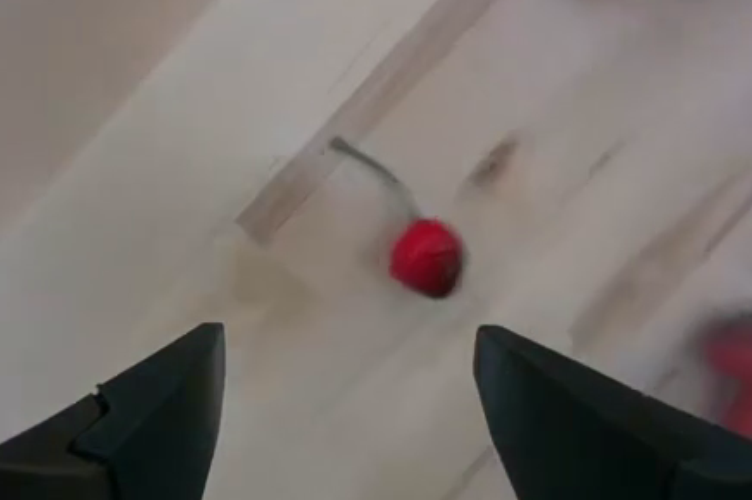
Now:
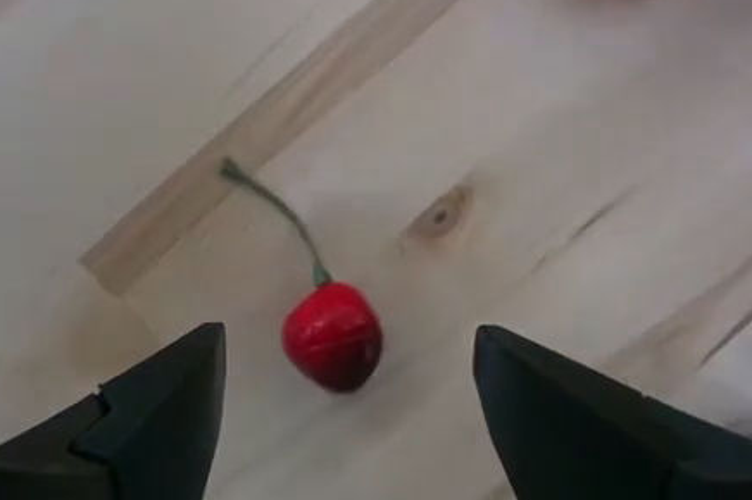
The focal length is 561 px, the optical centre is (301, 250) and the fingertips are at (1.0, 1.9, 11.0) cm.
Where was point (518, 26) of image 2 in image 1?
[540, 18]
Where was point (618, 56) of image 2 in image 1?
[615, 34]
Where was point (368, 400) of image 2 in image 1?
[456, 304]
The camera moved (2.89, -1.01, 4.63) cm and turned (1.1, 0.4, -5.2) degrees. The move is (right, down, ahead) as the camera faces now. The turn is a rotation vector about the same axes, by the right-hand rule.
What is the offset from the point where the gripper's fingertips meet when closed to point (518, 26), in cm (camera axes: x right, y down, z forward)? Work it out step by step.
In image 1: (540, 18)
Lens distortion: small
With the camera's turn undone = (540, 18) rotated by (-1.1, -0.4, 5.2) degrees = (553, 53)
Parallax in x = 553 - 518 = 35 px
Pixels from centre = 553 - 301 = 252 px
Depth = (focal length × move right - pixels from centre × move ahead) / parallax = (561 × 2.89 - 252 × 4.63) / 35 = (1621.29 - 1166.76) / 35 = 454.53 / 35 = 13.0 cm
Right of the camera = (x - centre x) × depth / focal length = (518 - 301) × 13.0 / 561 = 5.0 cm
Down from the camera = (y - centre y) × depth / focal length = (26 - 250) × 13.0 / 561 = -5.2 cm
From the fingertips = (right, down, depth) - fingertips = (5.0, -5.2, 13.0) - (1.0, 1.9, 11.0) = (4.0, -7.1, 2.0) cm
Between the fingers? no
